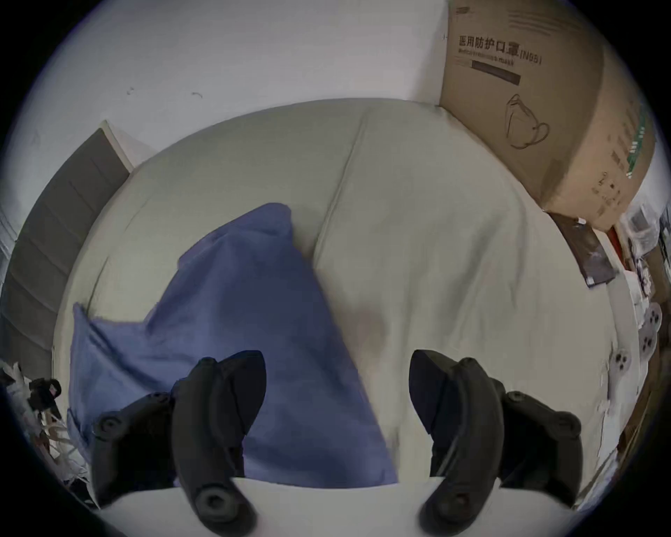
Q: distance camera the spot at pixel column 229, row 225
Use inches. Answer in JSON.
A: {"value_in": 9.0}
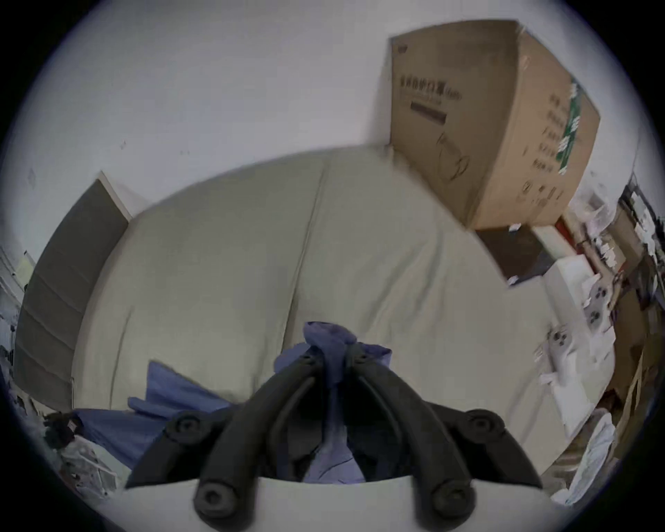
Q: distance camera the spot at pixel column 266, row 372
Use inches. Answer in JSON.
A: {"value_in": 10.7}
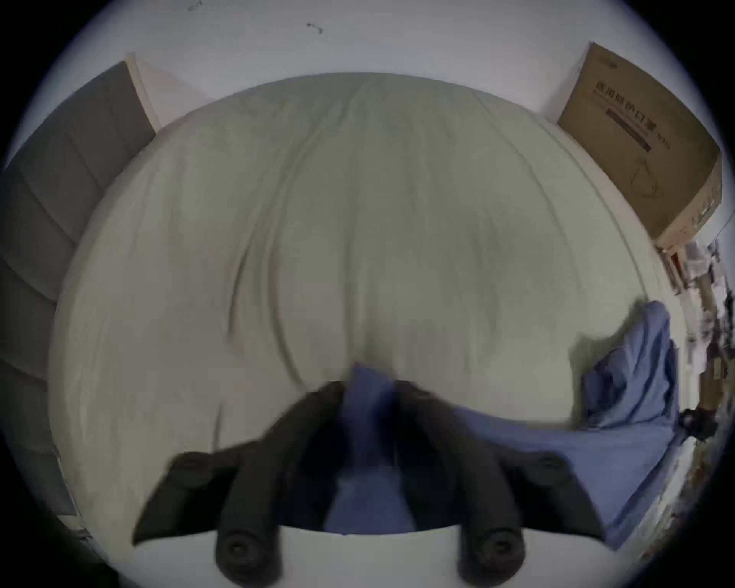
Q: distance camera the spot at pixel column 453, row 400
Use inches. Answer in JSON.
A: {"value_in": 3.9}
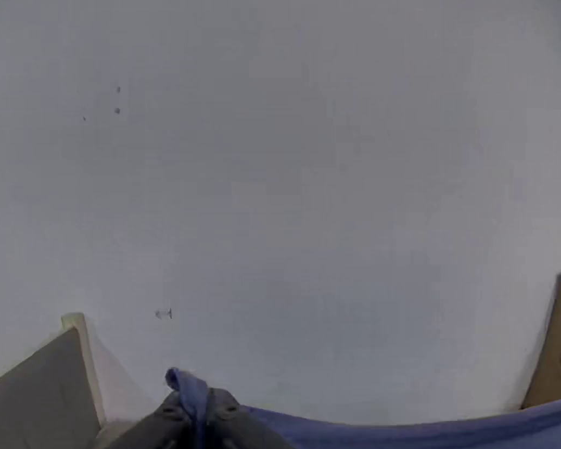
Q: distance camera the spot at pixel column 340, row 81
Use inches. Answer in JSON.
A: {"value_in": 27.3}
